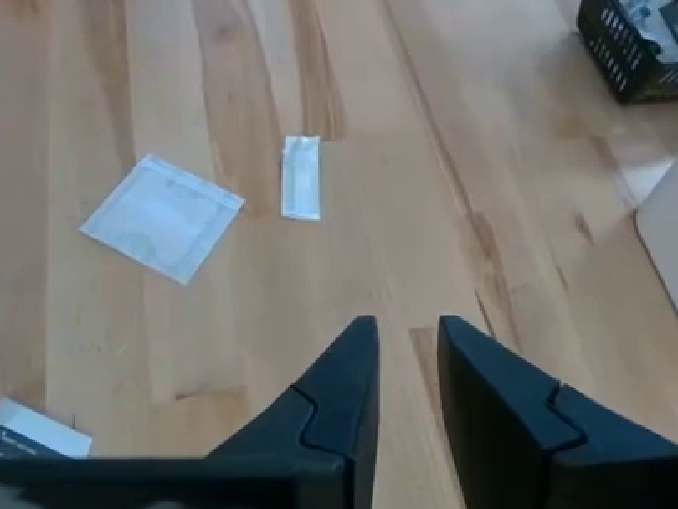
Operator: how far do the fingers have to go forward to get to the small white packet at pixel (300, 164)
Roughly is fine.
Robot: 23 centimeters
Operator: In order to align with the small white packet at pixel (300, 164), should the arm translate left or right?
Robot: left
